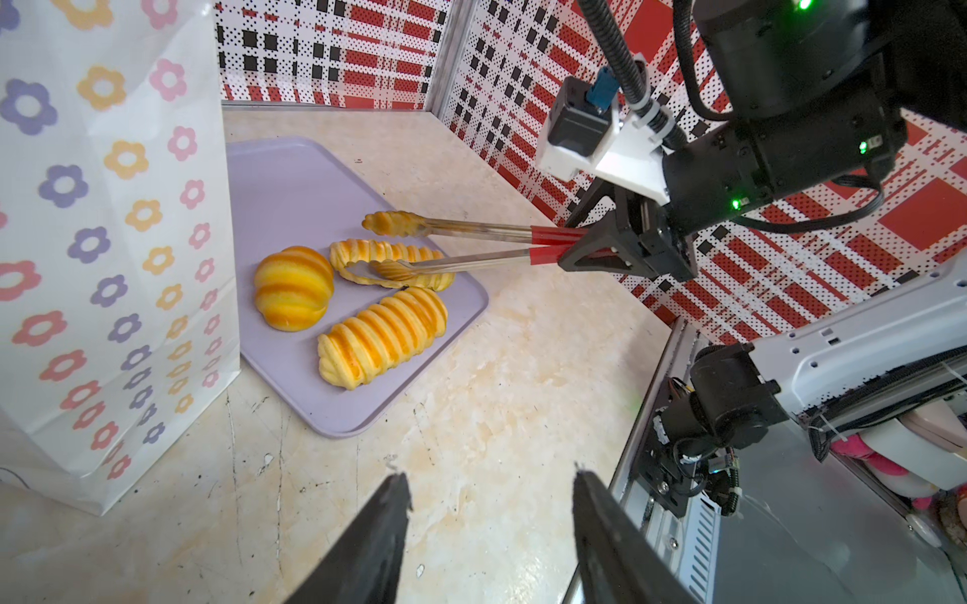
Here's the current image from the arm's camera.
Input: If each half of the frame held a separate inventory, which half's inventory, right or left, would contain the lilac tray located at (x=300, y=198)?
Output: left
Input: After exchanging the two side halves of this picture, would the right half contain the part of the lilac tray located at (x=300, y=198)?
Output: yes
